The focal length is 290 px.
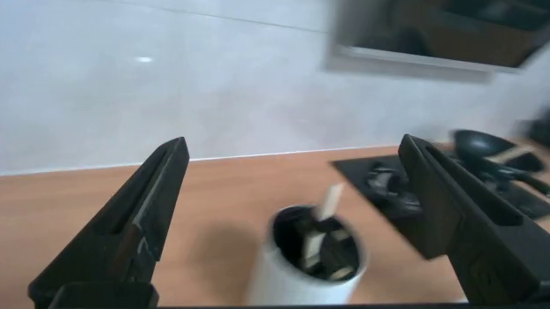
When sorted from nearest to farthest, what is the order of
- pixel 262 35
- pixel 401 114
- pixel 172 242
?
pixel 172 242, pixel 262 35, pixel 401 114

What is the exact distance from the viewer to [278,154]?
3.507 ft

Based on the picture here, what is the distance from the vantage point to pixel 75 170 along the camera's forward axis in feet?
2.400

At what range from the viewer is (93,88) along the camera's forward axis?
0.697m

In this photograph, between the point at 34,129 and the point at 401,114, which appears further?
the point at 401,114

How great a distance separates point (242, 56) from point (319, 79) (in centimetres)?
28.6

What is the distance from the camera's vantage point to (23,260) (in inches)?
19.87

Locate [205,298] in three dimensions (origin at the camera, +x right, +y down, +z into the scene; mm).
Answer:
(-127, 264, 525)

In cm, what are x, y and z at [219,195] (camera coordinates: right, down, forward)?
(-14.9, 11.1, 78.2)

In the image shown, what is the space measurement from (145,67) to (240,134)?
34.9cm

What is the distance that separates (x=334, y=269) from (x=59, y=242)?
0.520 m

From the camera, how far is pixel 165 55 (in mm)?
725

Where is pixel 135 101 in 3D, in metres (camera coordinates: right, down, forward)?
(-0.364, -0.140, 0.754)

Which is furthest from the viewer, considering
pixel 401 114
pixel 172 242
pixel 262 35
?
pixel 401 114

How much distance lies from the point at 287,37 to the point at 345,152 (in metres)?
0.558

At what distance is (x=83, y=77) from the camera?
676mm

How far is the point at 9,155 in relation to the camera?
2.305 feet

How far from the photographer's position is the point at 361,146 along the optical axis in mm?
1276

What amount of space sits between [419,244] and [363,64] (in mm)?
608

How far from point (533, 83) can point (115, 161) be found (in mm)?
1573

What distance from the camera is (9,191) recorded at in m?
0.629

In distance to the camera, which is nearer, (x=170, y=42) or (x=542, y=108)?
(x=170, y=42)
